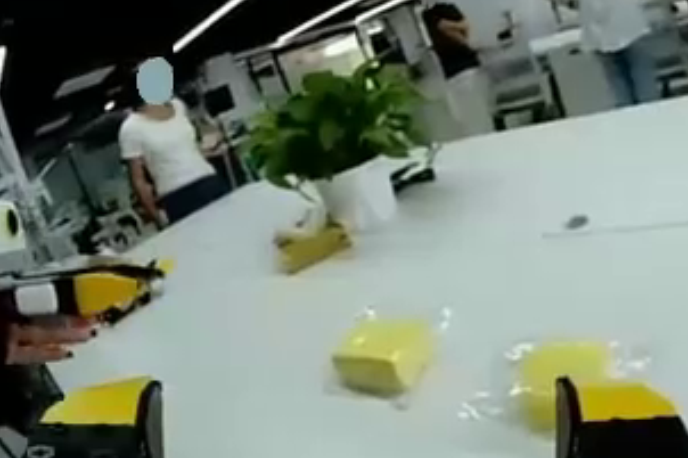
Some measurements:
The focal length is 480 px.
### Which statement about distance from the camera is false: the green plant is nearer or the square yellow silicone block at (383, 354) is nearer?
the green plant is nearer

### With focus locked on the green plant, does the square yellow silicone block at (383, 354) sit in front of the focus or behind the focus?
in front of the focus

